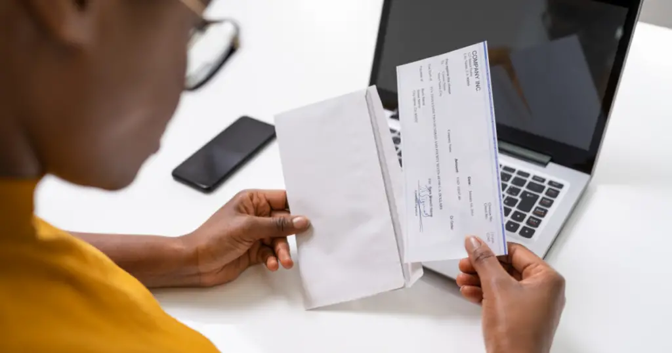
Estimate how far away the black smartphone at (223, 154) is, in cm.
90.2
